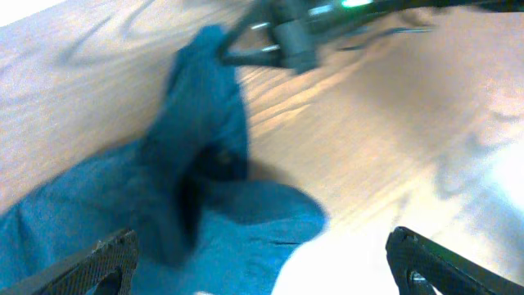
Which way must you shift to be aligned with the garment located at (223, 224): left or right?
left
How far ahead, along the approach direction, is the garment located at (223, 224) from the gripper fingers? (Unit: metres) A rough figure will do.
0.17 m
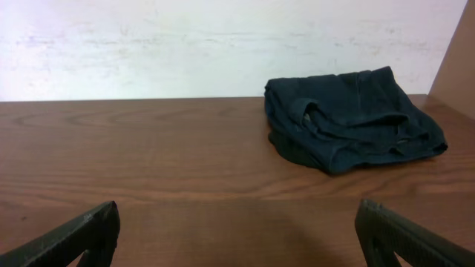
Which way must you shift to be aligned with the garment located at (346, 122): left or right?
right
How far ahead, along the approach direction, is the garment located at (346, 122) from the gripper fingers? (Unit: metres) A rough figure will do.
0.29 m
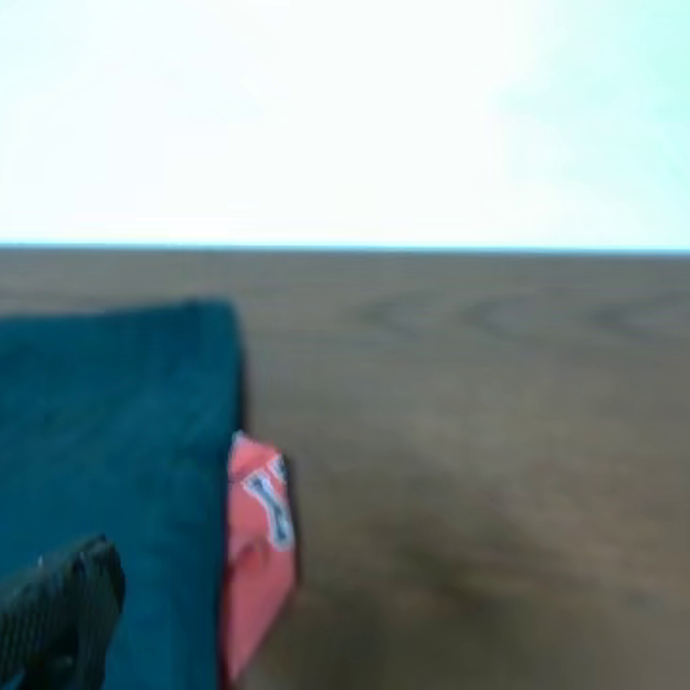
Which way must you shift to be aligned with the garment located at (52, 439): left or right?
left
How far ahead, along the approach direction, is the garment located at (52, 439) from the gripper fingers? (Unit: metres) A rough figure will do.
0.24 m
